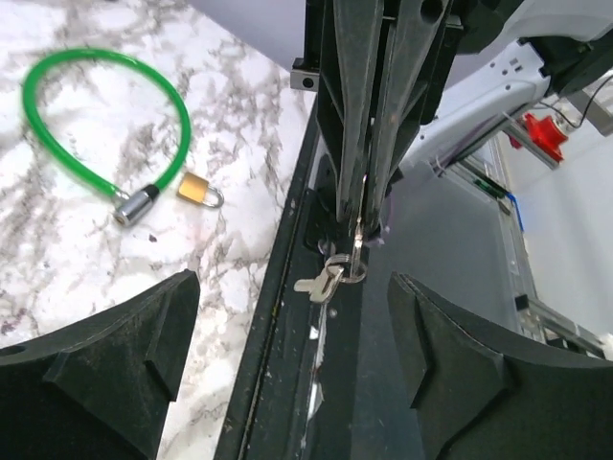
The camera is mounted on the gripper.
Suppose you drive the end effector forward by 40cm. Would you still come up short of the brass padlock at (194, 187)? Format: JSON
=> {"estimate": false}
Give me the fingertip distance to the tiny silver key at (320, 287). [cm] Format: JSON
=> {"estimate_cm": 1.4}
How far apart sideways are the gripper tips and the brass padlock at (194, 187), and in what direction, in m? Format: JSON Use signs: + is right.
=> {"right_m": -0.137}
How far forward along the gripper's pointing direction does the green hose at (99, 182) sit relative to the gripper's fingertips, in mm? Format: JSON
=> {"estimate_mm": 222}
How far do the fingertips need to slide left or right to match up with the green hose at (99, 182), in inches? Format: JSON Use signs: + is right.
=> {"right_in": -8.7}
